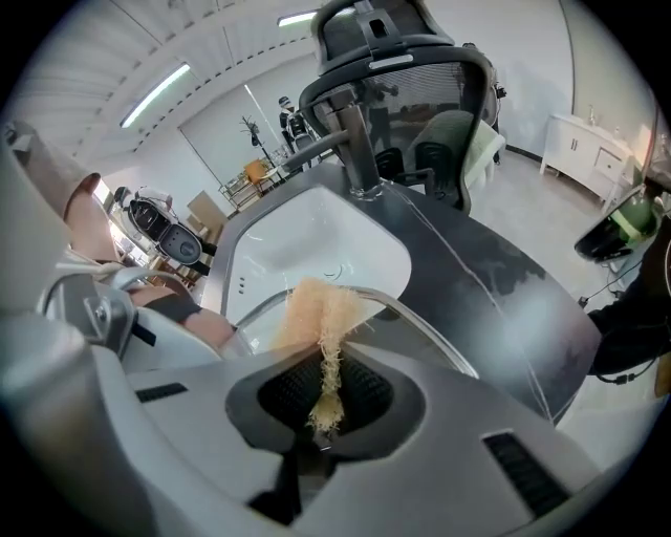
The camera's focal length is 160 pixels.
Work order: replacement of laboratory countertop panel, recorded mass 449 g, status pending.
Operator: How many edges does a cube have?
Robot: Twelve edges
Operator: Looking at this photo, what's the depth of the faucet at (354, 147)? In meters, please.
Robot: 0.22
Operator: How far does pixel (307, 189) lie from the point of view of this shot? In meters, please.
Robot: 0.44
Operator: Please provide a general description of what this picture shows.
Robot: The picture is a wide-angle view from a gripper holding a pale, frayed piece of material near a white sink set in a dark countertop, with a chair and a bright room beyond.
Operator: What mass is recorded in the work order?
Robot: The recorded mass is 449 g.
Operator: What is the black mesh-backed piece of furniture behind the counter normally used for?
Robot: It is normally used for sitting, typically at a desk.
